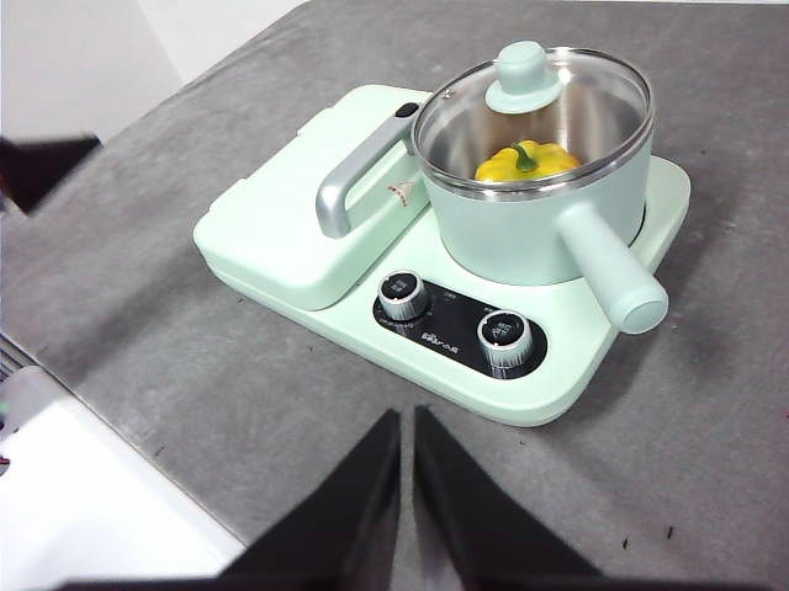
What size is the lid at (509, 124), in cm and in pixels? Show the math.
Actual span ≈ 15.5 cm
Opposite edges: (416, 151), (649, 86)
Span in the image = sqrt((649 - 416)^2 + (151 - 86)^2) = 242 px
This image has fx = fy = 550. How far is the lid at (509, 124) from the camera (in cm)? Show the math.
Distance from the camera = focal length * actual span / span in the image = 550 * 15.5 / 242 = 35.2 cm
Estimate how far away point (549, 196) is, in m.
0.33
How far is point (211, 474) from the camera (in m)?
0.42
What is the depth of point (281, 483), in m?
0.40
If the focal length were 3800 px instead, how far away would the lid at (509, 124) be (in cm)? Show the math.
Distance from the camera = focal length * actual span / span in the image = 3800 * 15.5 / 242 = 243.4 cm
